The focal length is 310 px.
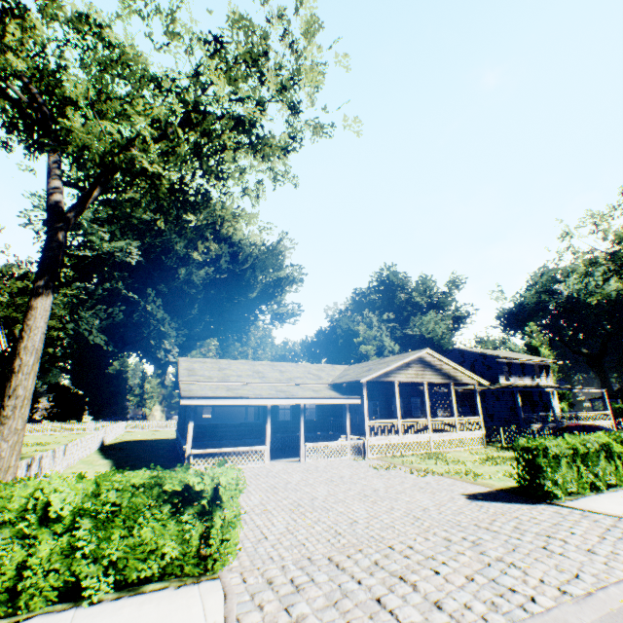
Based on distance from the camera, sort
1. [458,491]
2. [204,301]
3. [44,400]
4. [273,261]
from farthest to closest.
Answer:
[44,400] > [273,261] > [204,301] > [458,491]

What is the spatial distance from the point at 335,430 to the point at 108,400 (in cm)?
4644

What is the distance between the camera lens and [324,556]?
646 centimetres

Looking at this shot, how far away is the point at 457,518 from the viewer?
856 centimetres

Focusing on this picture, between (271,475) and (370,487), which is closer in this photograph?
(370,487)

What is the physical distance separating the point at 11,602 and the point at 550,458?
13446 millimetres

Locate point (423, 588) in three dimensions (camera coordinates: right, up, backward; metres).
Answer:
(1.88, -4.62, -5.20)

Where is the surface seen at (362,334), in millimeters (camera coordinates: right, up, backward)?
(8198, -3670, -49969)

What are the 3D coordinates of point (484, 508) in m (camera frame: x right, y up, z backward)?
(5.18, -5.91, -9.34)

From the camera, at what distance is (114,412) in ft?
207

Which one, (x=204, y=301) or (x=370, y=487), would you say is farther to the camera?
(x=204, y=301)

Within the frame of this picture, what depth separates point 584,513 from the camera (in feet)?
28.6

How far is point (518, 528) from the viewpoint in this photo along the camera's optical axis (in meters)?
7.75

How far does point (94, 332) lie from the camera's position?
3597 centimetres

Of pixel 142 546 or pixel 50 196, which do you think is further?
pixel 50 196

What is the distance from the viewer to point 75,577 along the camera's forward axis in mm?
4930

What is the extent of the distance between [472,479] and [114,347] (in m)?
42.9

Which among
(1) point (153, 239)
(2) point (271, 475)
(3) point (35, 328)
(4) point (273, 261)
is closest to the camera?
(3) point (35, 328)

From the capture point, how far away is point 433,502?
9938 mm

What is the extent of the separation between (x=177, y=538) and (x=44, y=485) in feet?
7.74

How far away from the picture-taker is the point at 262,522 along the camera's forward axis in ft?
27.6

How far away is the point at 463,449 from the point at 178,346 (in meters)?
43.1

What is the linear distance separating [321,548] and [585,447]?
10318 mm
